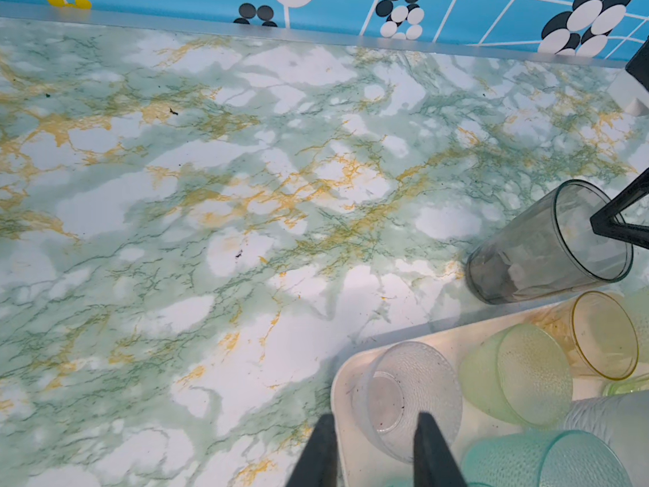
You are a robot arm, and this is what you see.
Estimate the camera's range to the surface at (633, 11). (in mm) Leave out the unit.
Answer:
559
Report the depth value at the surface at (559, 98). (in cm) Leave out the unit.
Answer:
54.3
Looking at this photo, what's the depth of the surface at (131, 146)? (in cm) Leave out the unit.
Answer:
38.1
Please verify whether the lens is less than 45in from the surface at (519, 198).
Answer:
yes
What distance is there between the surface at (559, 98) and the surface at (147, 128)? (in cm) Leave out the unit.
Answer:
56.6
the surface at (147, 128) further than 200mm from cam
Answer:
yes
